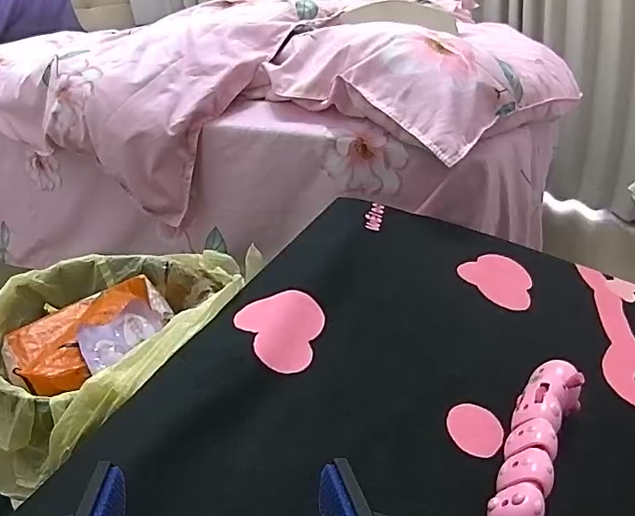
Report the depth value at the spot at pixel (406,382).
=> 33.8 centimeters
What's the range from the camera to the spot at pixel (594,501)?
=> 26.4 centimeters
How far away from the viewer does the spot at pixel (242,375) sit?
=> 32.2 centimeters
Is it the case that the spot at pixel (203,212) lies farther from the camera than the spot at pixel (238,379)? Write 1 for yes and 0 for no.
=> 1
Is the separation between the spot at pixel (539,299) and the camera under 30 centimeters? Write 1 for yes and 0 for no.
=> 0
